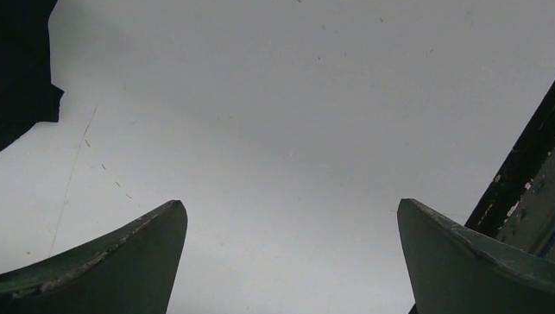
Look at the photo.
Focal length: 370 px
**I want to know how far the point at (377, 7) is from the camera. I need it in m.**
It's roughly 0.264 metres from the lens.

**depth of the point at (353, 136)
I need it in m.**
About 0.288 metres from the camera.

**Any idea how far the point at (164, 193) is from the point at (184, 9) (m)?**
roughly 0.131 metres

**does the point at (211, 310) exceed 0.13 metres in distance from the camera**
yep

**Tell me the distance between the point at (211, 310) and the point at (353, 136). I need it in m.**
It comes to 0.186 metres.

